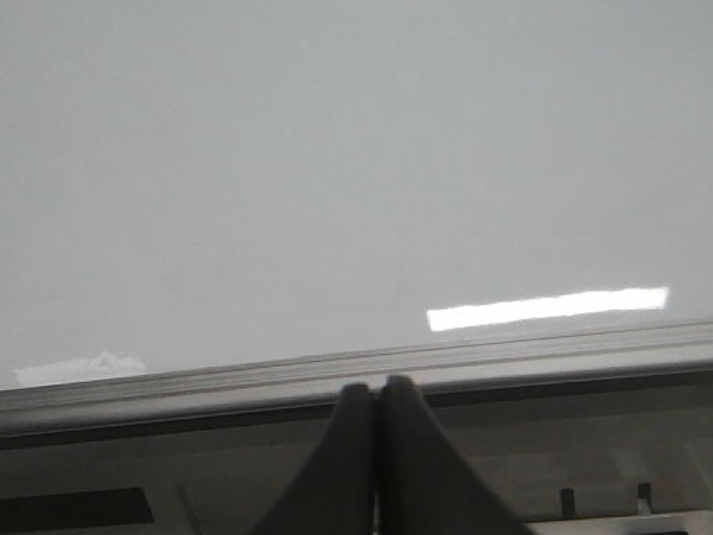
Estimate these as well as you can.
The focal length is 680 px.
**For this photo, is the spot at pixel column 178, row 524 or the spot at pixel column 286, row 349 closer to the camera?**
That's the spot at pixel column 286, row 349.

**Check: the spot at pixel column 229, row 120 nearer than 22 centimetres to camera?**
No.

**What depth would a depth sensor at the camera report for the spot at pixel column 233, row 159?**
The camera is 32.3 centimetres from the spot at pixel column 233, row 159.

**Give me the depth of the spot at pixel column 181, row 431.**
Roughly 32.2 centimetres.

